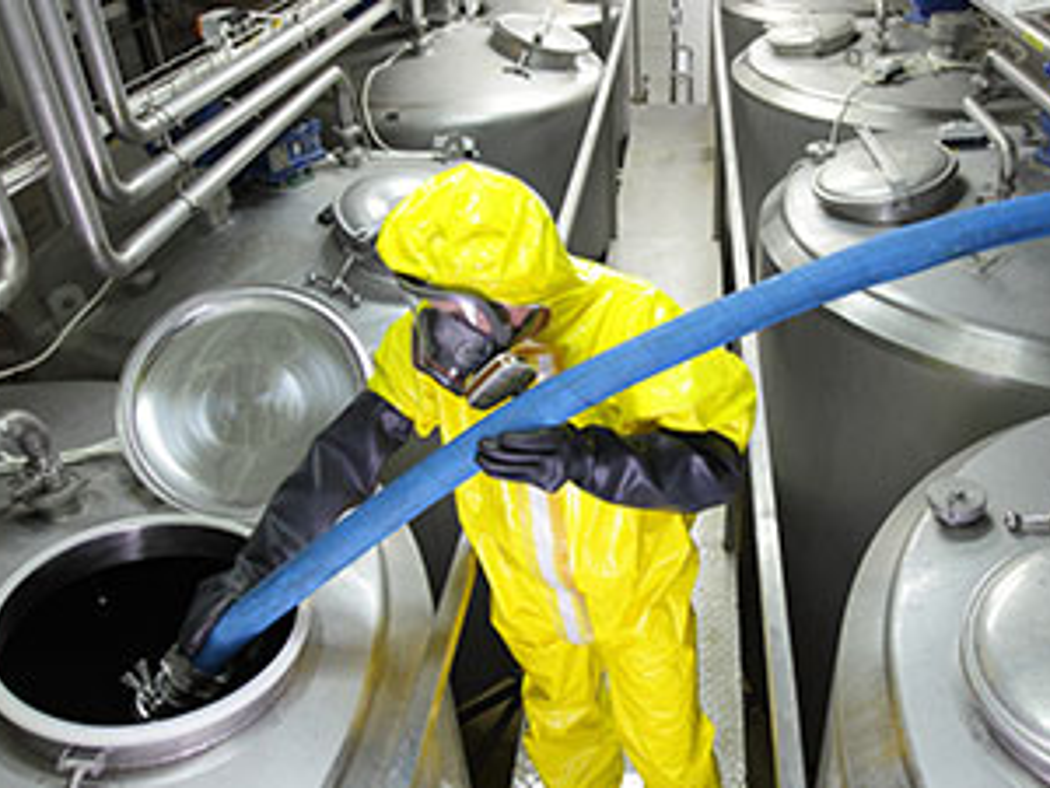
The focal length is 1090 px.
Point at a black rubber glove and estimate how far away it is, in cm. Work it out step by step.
Pixel: (621, 464)
Edge pixels: (477, 453), (740, 474)
Apparent size = sqrt((740 - 477)^2 + (474 - 453)^2) = 264 px
Real size ≈ 35.2 cm
Distance = focal length * real size / apparent size = 1090 * 35.2 / 264 = 145.3 cm
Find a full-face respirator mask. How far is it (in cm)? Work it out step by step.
Pixel: (474, 344)
Edge pixels: (400, 285), (533, 379)
Apparent size = sqrt((533 - 400)^2 + (379 - 285)^2) = 163 px
Real size ≈ 21.5 cm
Distance = focal length * real size / apparent size = 1090 * 21.5 / 163 = 143.8 cm
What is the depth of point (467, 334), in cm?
143.5
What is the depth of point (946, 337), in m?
1.752
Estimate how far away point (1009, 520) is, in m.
1.385
